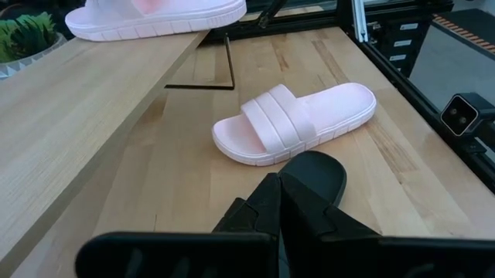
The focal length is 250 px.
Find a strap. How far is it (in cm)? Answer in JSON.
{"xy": [284, 97], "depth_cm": 34.9}
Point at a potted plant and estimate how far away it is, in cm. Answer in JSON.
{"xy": [29, 38], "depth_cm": 39.9}
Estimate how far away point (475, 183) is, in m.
0.30
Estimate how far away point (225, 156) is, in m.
0.37
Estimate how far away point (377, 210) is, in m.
0.28
